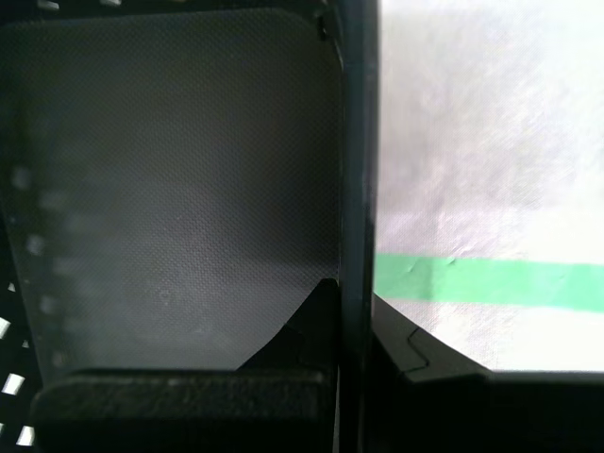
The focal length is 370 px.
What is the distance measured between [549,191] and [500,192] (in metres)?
0.018

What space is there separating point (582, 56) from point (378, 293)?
4.65 inches

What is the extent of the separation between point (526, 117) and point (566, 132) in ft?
0.053

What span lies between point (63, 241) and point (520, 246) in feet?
0.637

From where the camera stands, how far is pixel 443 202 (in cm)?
14.7

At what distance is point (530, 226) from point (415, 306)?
5.5 cm

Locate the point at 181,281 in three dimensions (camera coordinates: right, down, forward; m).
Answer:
(-0.054, 0.023, 0.156)

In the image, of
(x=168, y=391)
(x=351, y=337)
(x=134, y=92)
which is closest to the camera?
(x=168, y=391)

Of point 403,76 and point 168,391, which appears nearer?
point 168,391

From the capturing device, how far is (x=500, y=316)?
150mm

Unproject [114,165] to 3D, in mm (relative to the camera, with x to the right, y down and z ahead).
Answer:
(-80, -26, 150)

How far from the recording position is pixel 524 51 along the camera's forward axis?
13.7 centimetres

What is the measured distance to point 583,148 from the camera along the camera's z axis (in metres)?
0.138

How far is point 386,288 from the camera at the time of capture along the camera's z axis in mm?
155

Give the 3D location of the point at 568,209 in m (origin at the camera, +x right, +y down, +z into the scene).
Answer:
(0.101, -0.007, 0.142)

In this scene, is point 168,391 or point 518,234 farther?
point 518,234

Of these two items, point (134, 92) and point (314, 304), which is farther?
point (134, 92)

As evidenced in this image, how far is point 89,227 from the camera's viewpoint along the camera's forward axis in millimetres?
158

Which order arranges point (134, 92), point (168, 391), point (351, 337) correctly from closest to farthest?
point (168, 391) → point (351, 337) → point (134, 92)

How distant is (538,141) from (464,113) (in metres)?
0.030

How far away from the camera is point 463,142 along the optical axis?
14.3cm

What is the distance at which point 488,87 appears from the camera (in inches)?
5.51

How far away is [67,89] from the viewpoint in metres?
0.146
